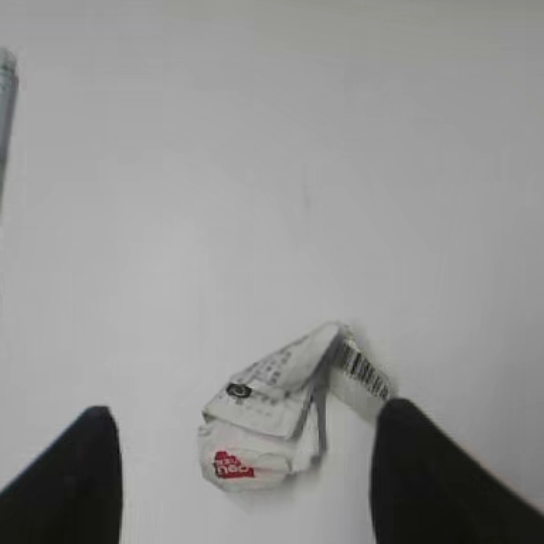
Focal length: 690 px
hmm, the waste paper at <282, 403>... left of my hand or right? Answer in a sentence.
The side of the gripper that the waste paper at <282, 403> is on is the right.
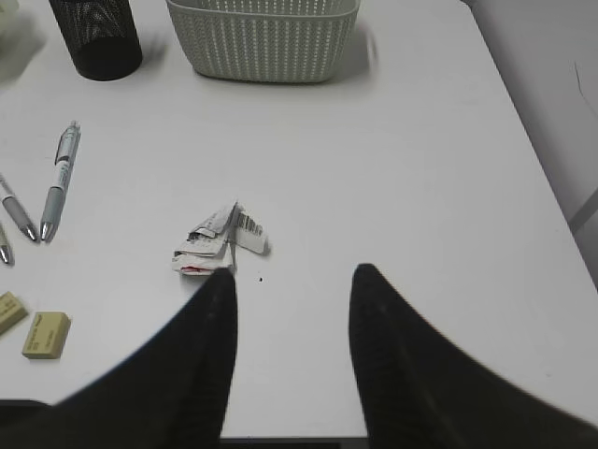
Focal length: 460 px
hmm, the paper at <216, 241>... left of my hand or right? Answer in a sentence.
The side of the gripper that the paper at <216, 241> is on is the left.
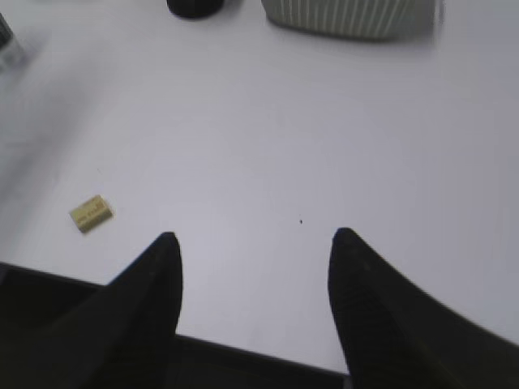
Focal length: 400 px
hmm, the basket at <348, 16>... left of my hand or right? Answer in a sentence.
The side of the gripper that the basket at <348, 16> is on is the right.
